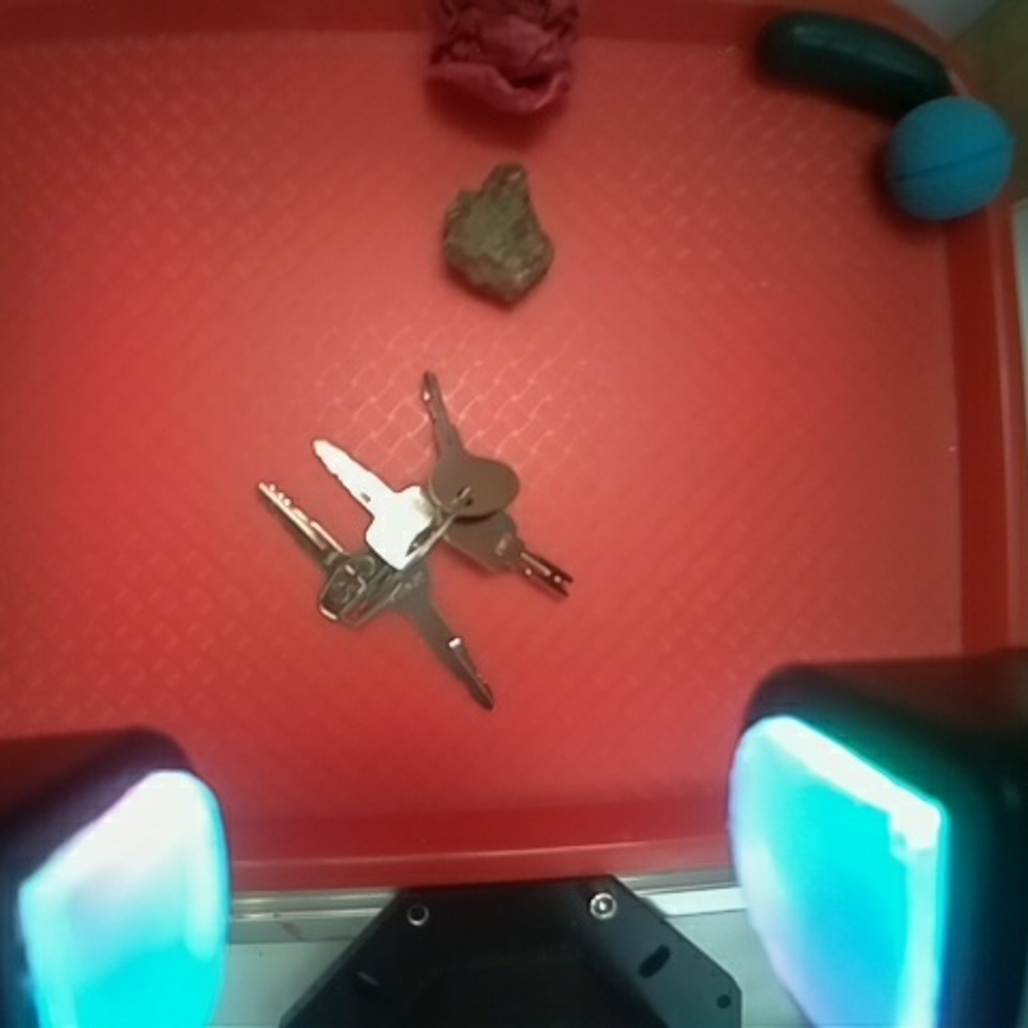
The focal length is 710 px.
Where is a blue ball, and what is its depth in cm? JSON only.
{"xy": [947, 161], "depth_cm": 22.0}
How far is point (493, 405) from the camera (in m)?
0.239
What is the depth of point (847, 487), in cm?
25.1
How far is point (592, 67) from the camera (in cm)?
24.4
